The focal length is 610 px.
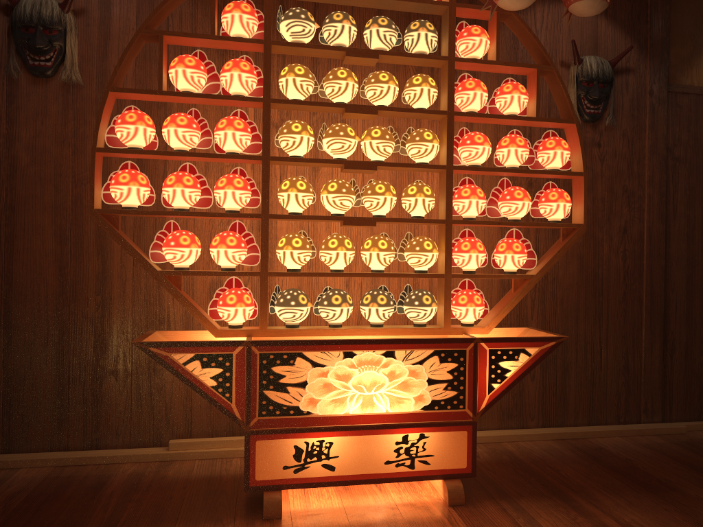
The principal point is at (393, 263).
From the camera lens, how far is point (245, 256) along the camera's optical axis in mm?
2337

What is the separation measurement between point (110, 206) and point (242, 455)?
1290mm

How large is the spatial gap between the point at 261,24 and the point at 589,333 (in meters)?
2.25

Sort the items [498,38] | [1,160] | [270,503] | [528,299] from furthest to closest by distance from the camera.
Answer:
[528,299]
[1,160]
[498,38]
[270,503]

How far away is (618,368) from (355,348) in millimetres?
1766

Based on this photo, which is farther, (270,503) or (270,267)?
(270,267)

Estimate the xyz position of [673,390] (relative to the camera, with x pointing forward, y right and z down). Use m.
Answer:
(3.40, 1.57, 0.71)

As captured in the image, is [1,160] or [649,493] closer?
[649,493]

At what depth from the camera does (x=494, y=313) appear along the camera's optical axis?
2547mm

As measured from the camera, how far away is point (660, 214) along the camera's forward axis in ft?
11.0

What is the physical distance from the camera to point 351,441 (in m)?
2.26

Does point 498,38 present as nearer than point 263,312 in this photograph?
No

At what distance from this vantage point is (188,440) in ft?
9.09

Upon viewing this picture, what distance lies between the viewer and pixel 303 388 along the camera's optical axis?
2.22 m

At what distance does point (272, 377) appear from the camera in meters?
2.19

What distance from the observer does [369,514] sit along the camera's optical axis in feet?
7.17

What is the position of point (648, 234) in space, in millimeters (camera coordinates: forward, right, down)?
(3349, 1404, -161)

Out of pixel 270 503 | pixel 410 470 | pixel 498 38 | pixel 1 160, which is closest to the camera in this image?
pixel 270 503

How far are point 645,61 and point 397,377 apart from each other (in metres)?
2.33

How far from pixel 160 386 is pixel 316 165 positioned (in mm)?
1303

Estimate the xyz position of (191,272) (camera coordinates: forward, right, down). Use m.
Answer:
(2.25, -0.75, 0.03)

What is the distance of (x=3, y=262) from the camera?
2.68 m

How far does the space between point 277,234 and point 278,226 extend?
0.13 ft
